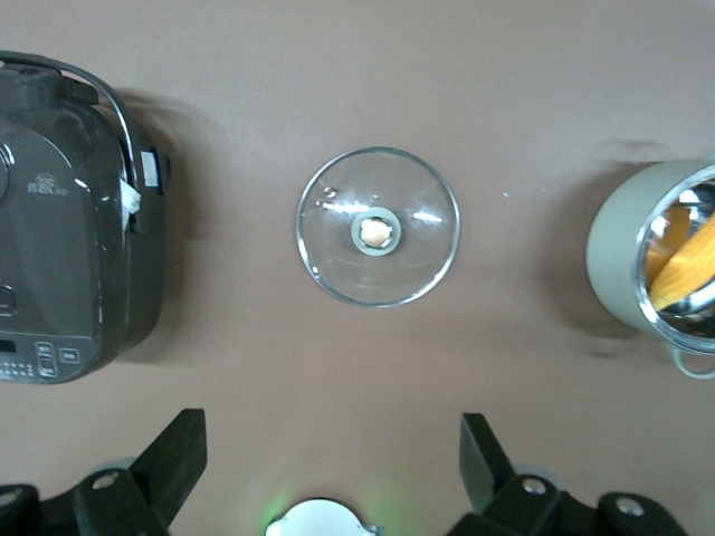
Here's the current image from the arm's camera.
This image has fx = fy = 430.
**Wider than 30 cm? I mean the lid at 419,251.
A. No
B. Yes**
A.

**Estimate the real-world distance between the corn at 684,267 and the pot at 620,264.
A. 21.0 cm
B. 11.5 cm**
B.

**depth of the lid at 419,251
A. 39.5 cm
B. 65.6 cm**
B.

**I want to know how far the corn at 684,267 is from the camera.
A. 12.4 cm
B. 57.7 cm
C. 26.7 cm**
B.

